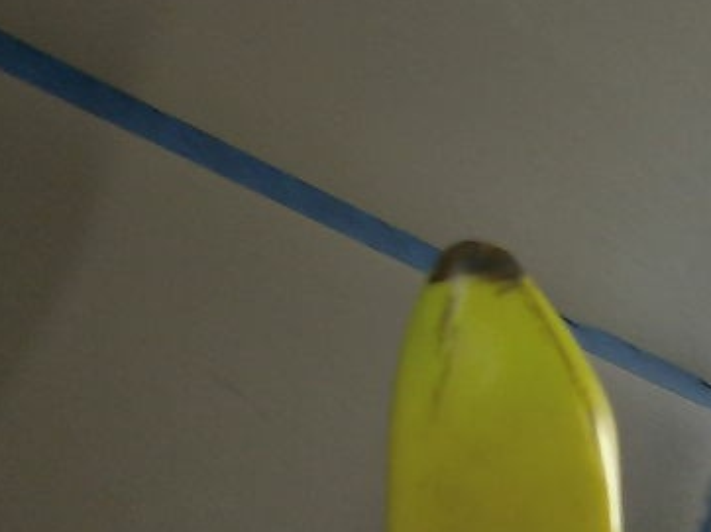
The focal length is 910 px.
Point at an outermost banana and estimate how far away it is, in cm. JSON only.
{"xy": [503, 466], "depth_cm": 13.8}
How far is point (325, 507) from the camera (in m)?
0.30
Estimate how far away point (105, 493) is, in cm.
27.3
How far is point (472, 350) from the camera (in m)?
0.14
